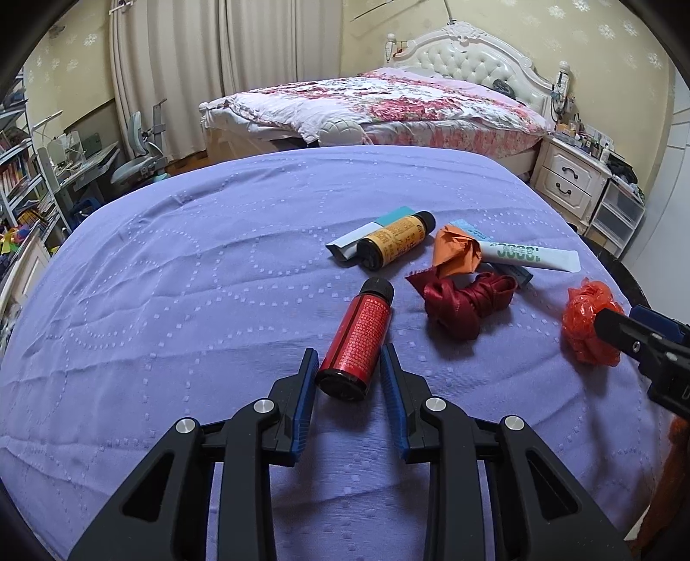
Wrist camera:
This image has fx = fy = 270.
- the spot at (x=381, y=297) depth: 139 mm.
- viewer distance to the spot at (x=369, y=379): 108 mm.
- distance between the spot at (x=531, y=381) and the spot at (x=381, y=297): 103 mm.
